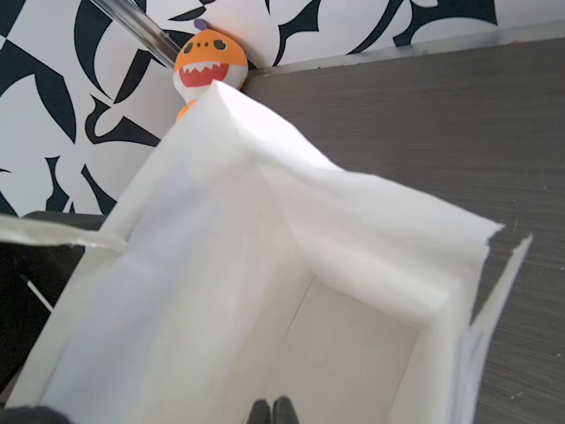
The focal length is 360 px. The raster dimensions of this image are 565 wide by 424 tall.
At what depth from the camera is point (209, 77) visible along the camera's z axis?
554mm

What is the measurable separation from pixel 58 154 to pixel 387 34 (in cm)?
53.7

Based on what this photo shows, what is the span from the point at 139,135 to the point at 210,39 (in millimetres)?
234

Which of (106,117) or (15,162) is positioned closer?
(15,162)

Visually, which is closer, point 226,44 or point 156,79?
point 226,44

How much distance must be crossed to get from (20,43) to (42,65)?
0.036 m

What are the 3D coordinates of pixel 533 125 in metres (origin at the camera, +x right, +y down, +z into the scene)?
(0.234, -0.076, 0.341)

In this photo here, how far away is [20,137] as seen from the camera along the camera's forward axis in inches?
21.16

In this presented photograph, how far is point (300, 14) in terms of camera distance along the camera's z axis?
500 mm

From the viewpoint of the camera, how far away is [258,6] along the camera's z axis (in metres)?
0.517

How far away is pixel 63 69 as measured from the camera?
22.44 inches

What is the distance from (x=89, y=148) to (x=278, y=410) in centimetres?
64.6

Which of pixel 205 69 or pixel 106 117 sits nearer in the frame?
pixel 205 69

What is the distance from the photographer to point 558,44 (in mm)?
352

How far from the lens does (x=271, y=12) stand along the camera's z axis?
0.516 meters

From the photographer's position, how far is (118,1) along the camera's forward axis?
598 mm

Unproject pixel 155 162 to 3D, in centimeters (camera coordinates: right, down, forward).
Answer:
(-4.8, -1.7, 13.2)

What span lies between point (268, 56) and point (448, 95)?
0.325m

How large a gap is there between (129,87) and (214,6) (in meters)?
0.224

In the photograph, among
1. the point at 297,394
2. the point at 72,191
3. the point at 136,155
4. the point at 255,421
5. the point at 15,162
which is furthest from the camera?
the point at 136,155

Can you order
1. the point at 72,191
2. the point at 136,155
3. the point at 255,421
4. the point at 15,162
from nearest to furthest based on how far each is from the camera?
the point at 255,421, the point at 15,162, the point at 72,191, the point at 136,155

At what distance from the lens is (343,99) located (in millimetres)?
485

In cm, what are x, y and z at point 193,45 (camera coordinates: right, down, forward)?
(-14.3, -24.9, 56.4)
